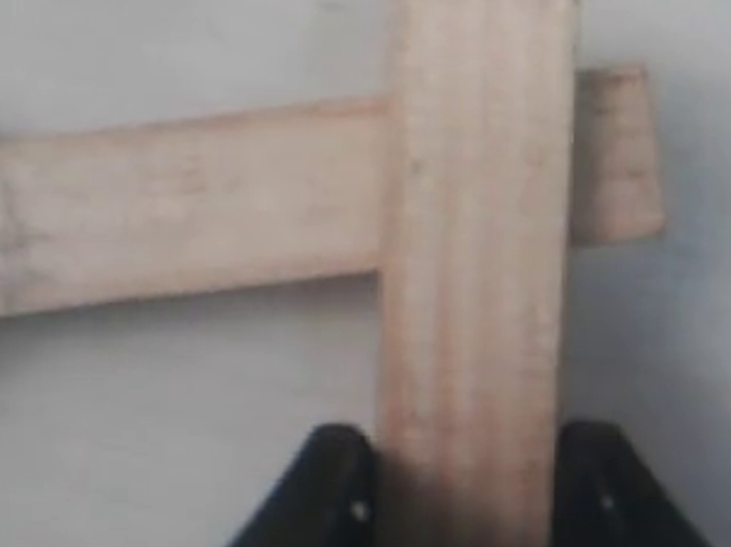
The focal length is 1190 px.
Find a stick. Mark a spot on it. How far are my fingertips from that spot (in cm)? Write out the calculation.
Where the fingertips would meet: at (468, 517), depth ≈ 12.0 cm
Stick: at (480, 141), depth ≈ 9.9 cm
Ahead = object depth - fingertip depth = 9.9 - 12.0 = -2.1 cm
Right of the fingertips ≈ 0.1 cm
Down from the fingertips ≈ -3.7 cm
Total distance = √(ahead² + right² + down²) = √((-2.1)² + 0.1² + (-3.7)²) = 4.3 cm
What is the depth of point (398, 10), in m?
0.099
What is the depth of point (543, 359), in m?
0.101
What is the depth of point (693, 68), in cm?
14.5
